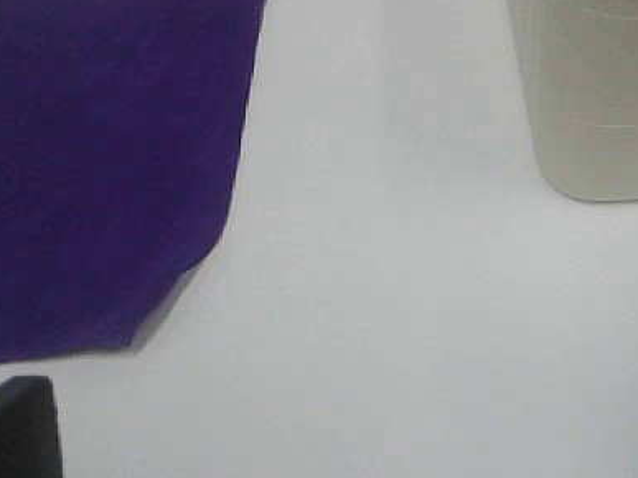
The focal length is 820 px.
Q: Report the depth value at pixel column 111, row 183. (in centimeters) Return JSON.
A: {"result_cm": 49}
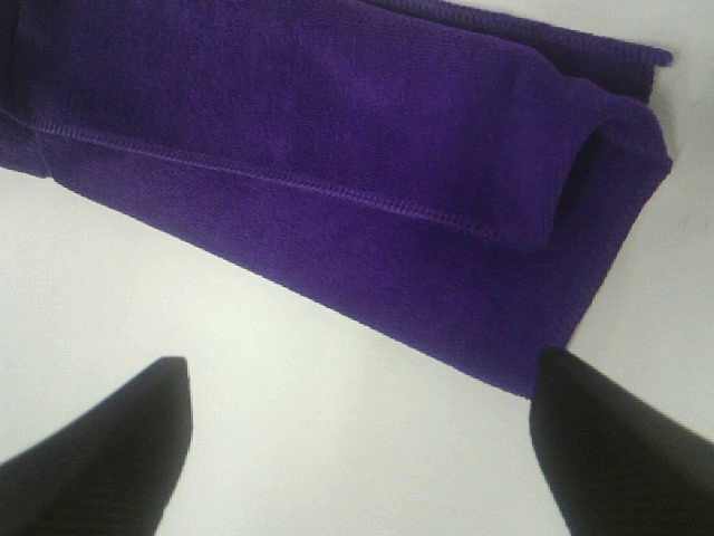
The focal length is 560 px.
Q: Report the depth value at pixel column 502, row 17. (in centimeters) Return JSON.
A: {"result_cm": 21}
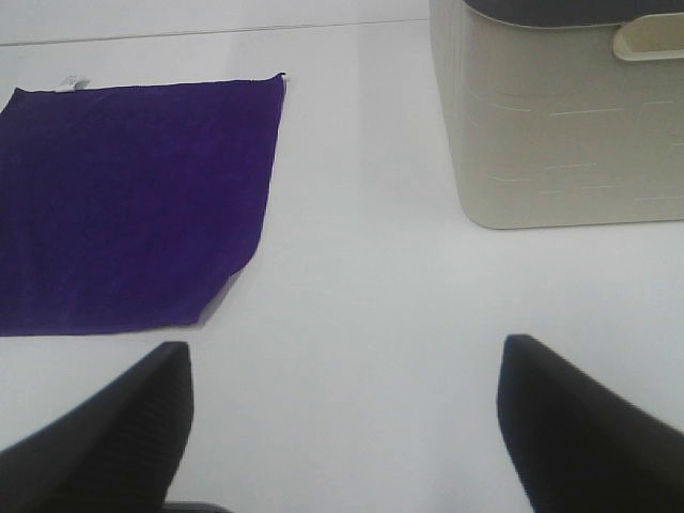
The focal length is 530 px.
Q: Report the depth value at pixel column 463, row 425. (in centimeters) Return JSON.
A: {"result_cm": 35}
